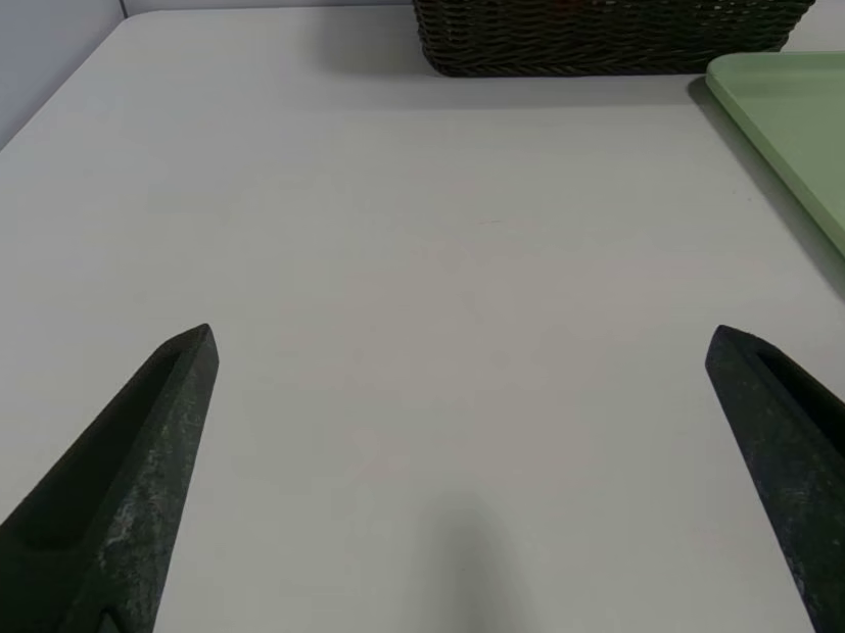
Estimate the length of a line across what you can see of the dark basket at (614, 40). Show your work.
Real span ~ 23.2 cm
Edges: (419, 37), (788, 37)
Apparent span = 788 - 419 = 369 px
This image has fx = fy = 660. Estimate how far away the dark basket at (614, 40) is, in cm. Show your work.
Depth = focal length * real span / apparent span = 660 * 23.2 / 369 = 41.5 cm
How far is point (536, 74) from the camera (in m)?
0.430
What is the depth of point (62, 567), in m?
0.070
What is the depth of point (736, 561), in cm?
19.2
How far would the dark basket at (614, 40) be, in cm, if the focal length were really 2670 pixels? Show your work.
Depth = focal length * real span / apparent span = 2670 * 23.2 / 369 = 167.9 cm
